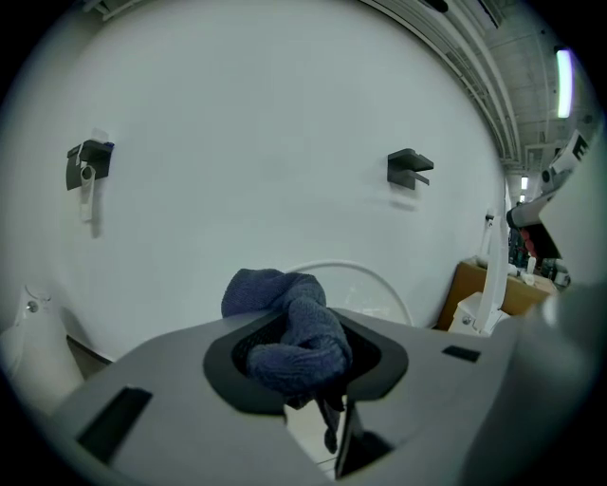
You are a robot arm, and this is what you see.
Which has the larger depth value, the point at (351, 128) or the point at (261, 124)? point at (351, 128)
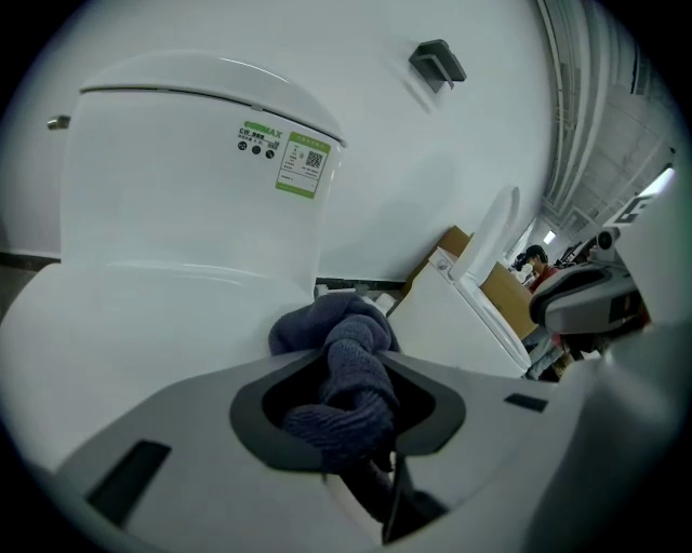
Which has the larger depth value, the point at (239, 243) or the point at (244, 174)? point at (239, 243)
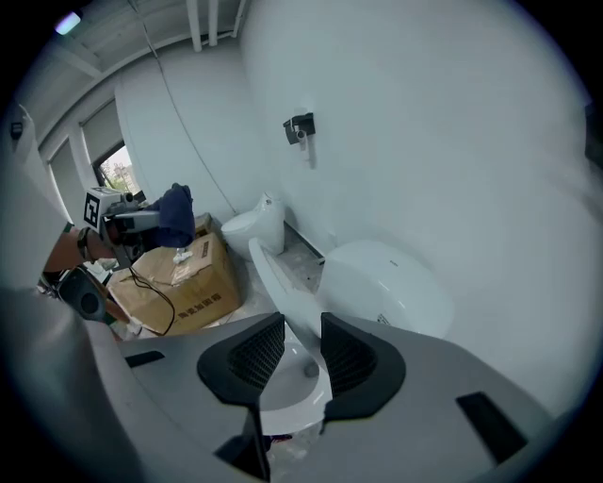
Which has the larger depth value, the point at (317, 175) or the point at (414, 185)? point at (317, 175)
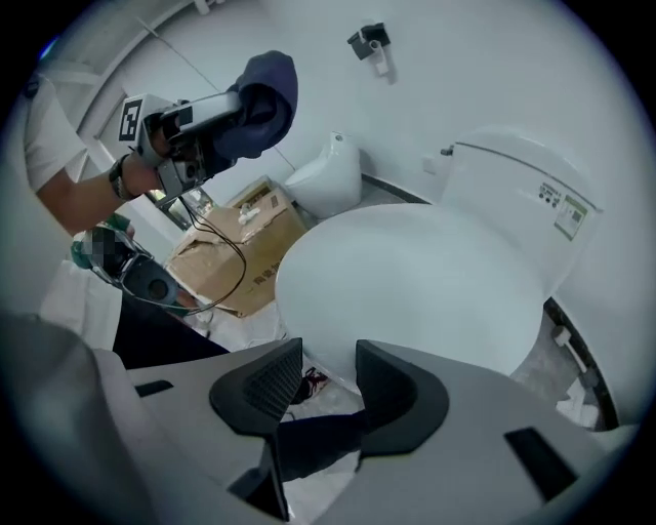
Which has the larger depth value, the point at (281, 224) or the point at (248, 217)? point at (248, 217)
